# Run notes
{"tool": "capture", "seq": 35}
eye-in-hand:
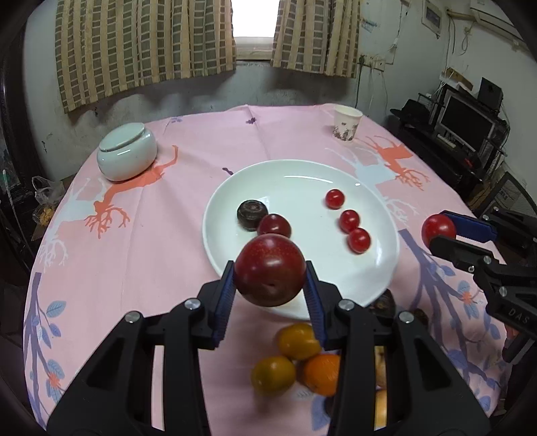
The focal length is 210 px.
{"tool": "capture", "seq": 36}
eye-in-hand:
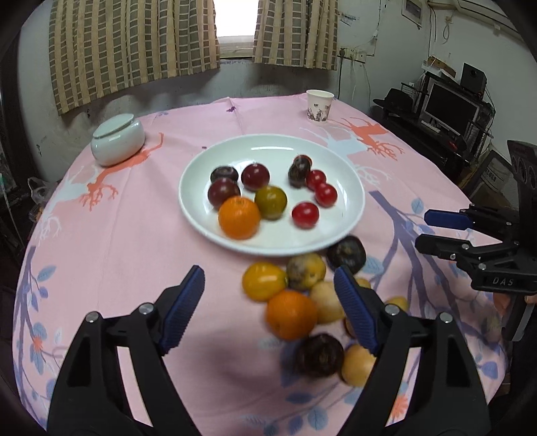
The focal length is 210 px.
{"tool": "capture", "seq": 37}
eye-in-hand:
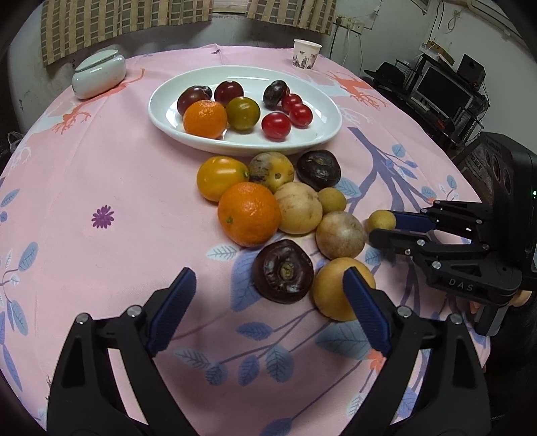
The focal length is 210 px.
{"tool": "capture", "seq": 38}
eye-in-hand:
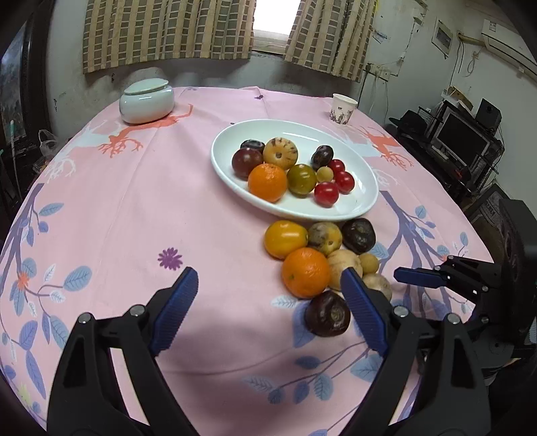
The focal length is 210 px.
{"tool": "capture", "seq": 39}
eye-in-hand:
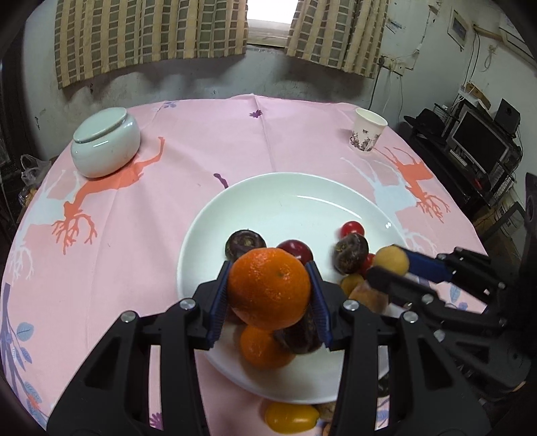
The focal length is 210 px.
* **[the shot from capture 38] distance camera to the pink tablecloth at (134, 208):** 211 millimetres
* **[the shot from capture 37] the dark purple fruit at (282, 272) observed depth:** 128 millimetres
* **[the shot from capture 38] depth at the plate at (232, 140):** 315 millimetres
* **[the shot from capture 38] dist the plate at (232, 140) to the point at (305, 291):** 254 millimetres
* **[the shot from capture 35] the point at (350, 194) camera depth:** 318 millimetres
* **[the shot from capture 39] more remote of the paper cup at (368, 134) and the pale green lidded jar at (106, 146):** the paper cup
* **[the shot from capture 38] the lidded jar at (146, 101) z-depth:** 332 millimetres
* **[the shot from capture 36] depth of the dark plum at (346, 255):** 209 millimetres
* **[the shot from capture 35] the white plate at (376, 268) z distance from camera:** 227 millimetres
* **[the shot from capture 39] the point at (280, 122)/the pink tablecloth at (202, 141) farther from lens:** the point at (280, 122)
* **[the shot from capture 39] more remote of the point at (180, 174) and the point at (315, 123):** the point at (315, 123)
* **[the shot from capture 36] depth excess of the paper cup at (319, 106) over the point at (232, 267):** 246 millimetres
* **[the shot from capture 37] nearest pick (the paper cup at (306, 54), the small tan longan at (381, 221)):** the small tan longan
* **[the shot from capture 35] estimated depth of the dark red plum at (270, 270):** 95 millimetres
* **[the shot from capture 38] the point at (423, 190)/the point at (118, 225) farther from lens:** the point at (423, 190)
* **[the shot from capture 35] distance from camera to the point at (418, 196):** 339 millimetres
